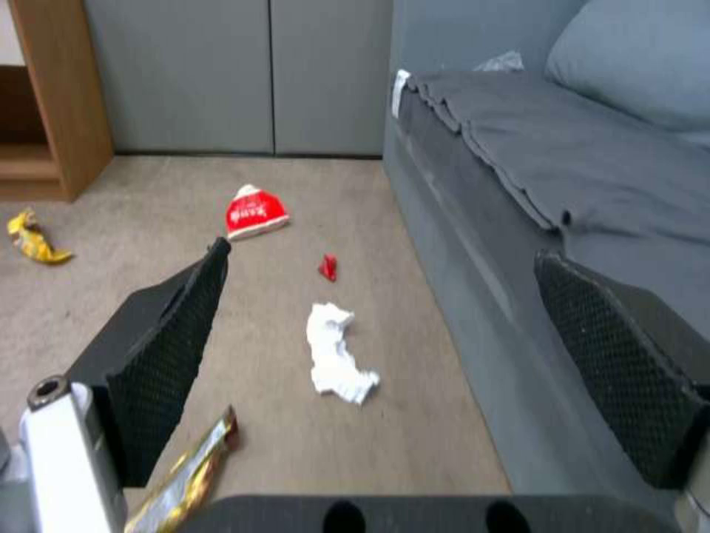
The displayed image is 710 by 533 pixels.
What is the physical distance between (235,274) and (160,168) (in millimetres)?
584

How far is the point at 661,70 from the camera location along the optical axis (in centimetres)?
64.8

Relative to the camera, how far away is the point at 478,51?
3.496ft

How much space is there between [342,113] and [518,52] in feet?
1.88

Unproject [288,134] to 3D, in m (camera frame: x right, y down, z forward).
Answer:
(-0.241, -0.355, 1.286)

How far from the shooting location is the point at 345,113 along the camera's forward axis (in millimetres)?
1279

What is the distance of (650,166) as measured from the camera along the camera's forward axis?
497 mm

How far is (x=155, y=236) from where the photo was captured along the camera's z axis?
89.9 centimetres

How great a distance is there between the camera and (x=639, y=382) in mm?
82

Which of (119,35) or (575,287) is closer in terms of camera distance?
(575,287)

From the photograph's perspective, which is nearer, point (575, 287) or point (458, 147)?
point (575, 287)

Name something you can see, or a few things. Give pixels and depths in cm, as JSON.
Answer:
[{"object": "shiny wrapper", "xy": [194, 472], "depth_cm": 47.0}, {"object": "red-and-white carton", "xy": [255, 213], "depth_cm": 93.2}, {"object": "small red scrap", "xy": [328, 267], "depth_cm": 83.1}]

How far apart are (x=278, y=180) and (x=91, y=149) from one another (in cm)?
55.4

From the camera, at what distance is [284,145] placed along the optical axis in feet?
4.27

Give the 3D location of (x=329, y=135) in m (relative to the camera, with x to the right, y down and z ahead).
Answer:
(-0.098, -0.358, 1.304)

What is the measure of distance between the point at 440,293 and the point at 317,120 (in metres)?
0.74

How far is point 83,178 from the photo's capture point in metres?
1.04

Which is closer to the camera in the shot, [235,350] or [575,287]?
[575,287]
